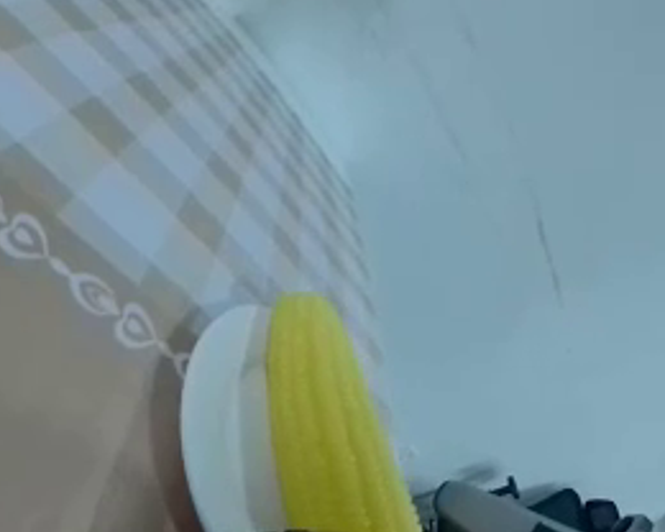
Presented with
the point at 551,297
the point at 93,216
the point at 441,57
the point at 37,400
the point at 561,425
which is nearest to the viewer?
the point at 37,400

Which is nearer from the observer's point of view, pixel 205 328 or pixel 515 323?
pixel 205 328

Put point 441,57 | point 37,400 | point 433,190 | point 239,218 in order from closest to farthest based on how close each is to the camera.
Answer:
point 37,400 < point 239,218 < point 441,57 < point 433,190

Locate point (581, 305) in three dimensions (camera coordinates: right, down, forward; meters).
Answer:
(0.657, 0.081, 0.948)

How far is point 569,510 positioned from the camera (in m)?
1.28

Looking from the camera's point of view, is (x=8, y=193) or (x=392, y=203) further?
(x=392, y=203)

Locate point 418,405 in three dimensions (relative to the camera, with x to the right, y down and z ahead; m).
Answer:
(0.285, 0.438, 1.181)

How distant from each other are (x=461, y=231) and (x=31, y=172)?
829mm

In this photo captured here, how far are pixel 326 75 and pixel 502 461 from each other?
149.8cm

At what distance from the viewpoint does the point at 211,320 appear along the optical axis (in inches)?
6.24

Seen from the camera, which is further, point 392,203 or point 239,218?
point 392,203

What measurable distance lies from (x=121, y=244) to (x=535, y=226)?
34.55 inches

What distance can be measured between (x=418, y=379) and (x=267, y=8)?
3.217ft

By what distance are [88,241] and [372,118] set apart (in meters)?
0.67

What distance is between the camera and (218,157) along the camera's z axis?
0.822 ft

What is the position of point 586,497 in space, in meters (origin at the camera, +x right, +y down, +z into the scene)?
(1.397, 1.137, 1.648)

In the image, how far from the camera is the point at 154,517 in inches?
3.43

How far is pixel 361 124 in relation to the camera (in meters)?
0.72

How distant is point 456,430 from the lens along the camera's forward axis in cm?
126.1

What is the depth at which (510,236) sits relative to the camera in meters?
0.85

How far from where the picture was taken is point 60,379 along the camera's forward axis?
85 mm

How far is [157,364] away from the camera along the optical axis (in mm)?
119

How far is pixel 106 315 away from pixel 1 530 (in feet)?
0.24
